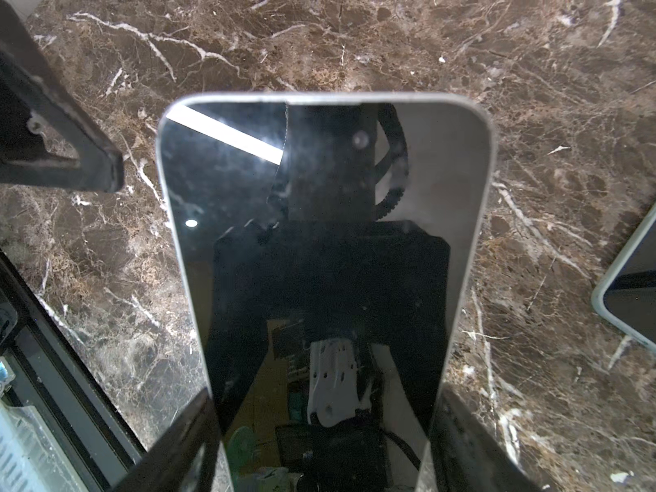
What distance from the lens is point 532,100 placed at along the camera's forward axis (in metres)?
0.26

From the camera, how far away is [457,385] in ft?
0.74

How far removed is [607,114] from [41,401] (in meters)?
0.61

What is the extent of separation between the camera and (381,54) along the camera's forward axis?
0.958 ft

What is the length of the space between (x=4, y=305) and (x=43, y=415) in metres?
0.12

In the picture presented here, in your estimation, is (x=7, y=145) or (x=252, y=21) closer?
(x=7, y=145)

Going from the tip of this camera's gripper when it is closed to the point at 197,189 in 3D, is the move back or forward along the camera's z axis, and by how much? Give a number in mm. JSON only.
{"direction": "back", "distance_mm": 35}

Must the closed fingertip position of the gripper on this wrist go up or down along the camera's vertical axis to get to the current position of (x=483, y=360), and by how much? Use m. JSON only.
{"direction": "down", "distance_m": 0.037}

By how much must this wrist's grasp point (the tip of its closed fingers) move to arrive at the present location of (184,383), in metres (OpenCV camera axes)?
(-0.136, 0.074, 0.170)

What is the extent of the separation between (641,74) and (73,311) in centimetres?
59.9

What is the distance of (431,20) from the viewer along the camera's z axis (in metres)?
0.29

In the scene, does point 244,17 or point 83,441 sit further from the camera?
point 244,17

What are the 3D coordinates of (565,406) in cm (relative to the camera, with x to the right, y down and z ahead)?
(17.9, 11.3, 20.9)

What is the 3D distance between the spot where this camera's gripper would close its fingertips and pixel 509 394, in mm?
198

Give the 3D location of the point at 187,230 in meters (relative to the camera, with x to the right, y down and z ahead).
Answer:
(-0.032, -0.003, 0.063)

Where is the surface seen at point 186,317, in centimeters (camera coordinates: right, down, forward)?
(-14.3, 6.8, 27.6)

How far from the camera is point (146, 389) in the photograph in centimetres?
27.0

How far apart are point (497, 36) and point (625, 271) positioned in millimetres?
229

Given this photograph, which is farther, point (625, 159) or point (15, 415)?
point (15, 415)

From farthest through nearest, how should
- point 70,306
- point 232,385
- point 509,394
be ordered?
1. point 70,306
2. point 509,394
3. point 232,385

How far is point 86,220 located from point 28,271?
0.299 feet

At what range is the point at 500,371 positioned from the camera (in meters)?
0.22

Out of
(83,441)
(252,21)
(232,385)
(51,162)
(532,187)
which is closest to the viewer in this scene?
(232,385)

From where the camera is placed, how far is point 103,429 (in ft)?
0.88

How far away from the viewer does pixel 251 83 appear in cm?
31.5

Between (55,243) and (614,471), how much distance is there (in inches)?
22.19

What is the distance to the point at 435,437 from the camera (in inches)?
3.53
